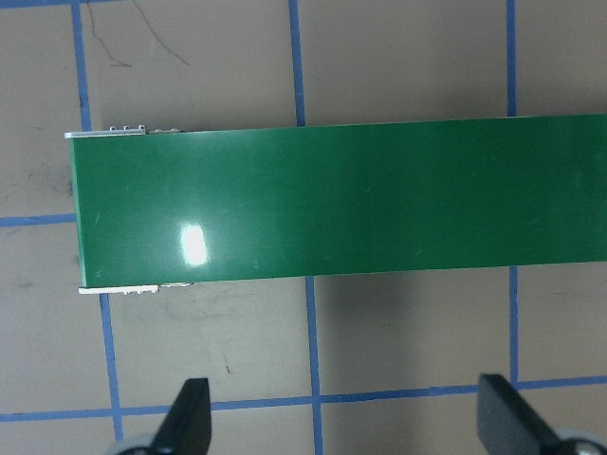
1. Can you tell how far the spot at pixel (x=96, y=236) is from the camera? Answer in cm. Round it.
44cm from the camera.
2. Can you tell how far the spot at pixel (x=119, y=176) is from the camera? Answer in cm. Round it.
44cm from the camera.
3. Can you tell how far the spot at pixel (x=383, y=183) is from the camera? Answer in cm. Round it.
44cm from the camera.
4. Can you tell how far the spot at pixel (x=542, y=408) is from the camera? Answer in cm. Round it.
53cm from the camera.
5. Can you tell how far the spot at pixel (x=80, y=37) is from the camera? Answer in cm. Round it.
49cm from the camera.
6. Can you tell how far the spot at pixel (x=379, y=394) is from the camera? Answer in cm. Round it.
53cm from the camera.
